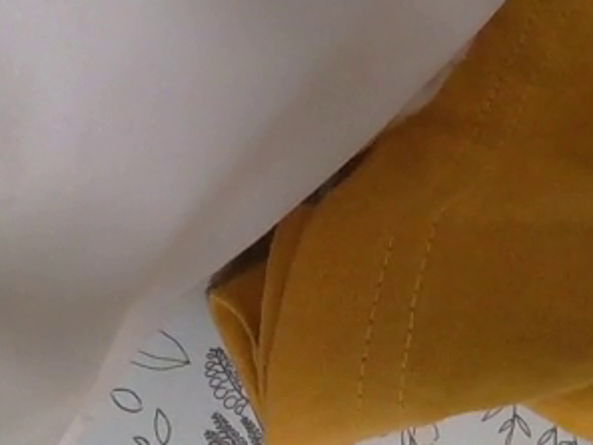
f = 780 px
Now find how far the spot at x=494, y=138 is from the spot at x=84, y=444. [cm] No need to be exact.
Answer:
10cm or so.
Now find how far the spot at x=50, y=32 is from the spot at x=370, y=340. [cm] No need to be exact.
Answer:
7cm or so.
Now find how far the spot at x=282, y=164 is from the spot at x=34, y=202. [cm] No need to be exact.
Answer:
4cm or so.
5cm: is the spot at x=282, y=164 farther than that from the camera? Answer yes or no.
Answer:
Yes.
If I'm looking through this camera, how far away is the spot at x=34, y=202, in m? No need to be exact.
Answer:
Maybe 0.10m.
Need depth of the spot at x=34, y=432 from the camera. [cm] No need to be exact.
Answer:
Somewhere near 11cm.
